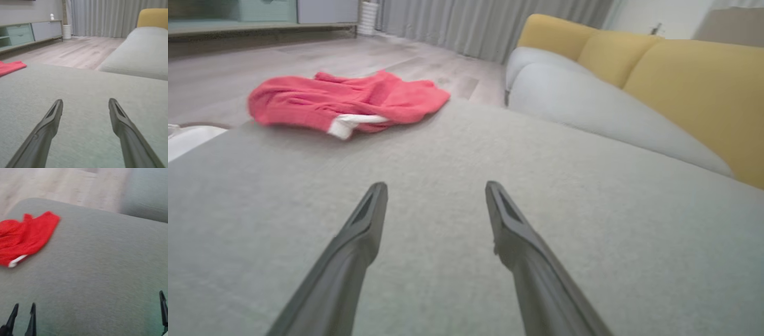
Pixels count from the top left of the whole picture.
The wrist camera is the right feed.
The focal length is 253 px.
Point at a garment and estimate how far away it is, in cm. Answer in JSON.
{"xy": [343, 102], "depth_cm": 25.8}
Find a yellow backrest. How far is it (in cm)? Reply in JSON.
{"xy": [697, 92], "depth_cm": 90.7}
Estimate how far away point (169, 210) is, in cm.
17.1
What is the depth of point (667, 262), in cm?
20.8
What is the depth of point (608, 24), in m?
2.804
